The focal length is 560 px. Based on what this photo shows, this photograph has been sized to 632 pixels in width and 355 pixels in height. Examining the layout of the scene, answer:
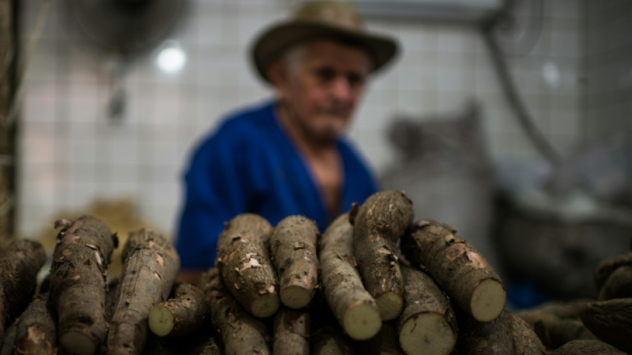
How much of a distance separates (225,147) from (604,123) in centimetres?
270

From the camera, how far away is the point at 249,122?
2539mm

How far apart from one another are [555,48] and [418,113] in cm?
111

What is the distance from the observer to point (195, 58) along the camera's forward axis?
3.60 metres

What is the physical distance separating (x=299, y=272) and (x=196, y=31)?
3018 mm

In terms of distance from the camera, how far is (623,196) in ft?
9.52

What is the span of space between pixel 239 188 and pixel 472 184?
1.41m

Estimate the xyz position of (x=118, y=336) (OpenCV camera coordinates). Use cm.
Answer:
(-29, 23, 82)

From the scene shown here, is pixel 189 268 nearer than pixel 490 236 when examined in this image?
Yes

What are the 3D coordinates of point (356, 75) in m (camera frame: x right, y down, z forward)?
(0.19, -0.46, 2.54)

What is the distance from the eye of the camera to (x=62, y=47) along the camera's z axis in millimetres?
3498

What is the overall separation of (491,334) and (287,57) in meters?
1.89

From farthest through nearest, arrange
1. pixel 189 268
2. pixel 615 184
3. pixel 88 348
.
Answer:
pixel 615 184 > pixel 189 268 > pixel 88 348

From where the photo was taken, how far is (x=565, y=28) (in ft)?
13.0

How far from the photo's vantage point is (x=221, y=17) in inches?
143

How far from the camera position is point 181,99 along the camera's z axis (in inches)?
142

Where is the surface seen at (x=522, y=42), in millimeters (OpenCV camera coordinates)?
(1415, -925, 3848)

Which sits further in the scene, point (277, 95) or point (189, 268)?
point (277, 95)

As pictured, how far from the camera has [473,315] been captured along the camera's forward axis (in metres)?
0.87

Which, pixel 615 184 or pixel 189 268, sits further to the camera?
pixel 615 184

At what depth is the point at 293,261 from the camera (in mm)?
905

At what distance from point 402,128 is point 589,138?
4.43 feet

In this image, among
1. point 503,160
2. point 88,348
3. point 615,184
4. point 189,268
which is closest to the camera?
point 88,348
